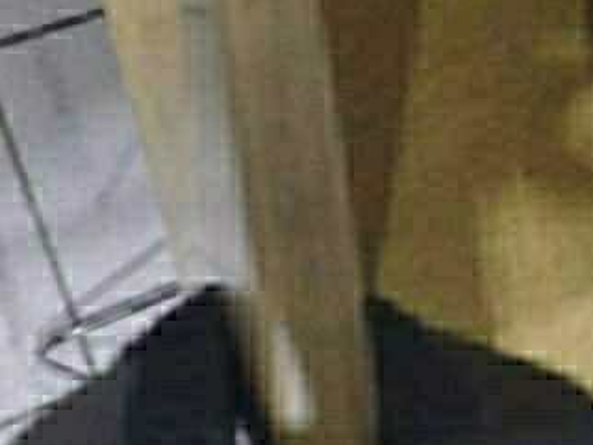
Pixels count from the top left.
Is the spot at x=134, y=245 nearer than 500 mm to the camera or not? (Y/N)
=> N
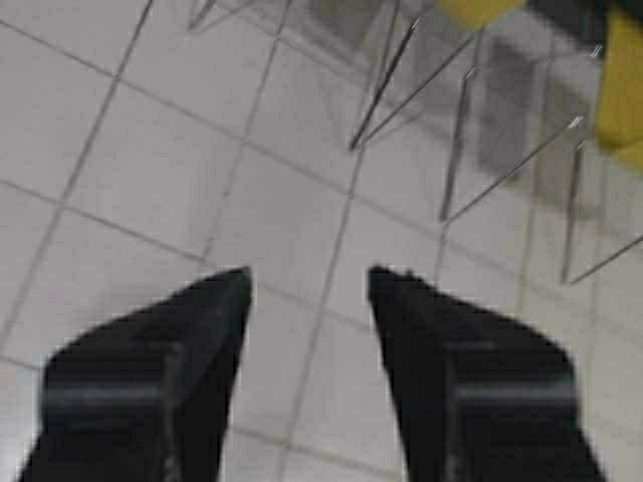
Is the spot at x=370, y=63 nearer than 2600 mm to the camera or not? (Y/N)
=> Y
